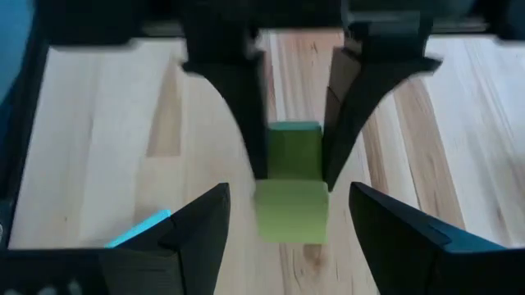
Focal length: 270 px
the light green block located at <290, 200> - width	2.9 centimetres
range to the light green block located at <290, 200>	10.8 centimetres
